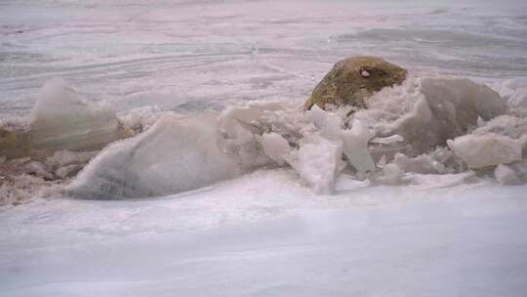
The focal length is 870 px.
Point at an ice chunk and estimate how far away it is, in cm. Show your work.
Pixel: (158, 161)
Edges: (66, 189), (217, 146)
Apparent span = sqrt((217 - 66)**2 + (189 - 146)**2) = 157 px
Actual span ~ 85.2 cm
Depth = focal length * actual span / apparent span = 870 * 85.2 / 157 = 472.1 cm
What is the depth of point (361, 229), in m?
4.057
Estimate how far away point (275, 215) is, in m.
4.224
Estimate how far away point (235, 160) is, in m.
4.929
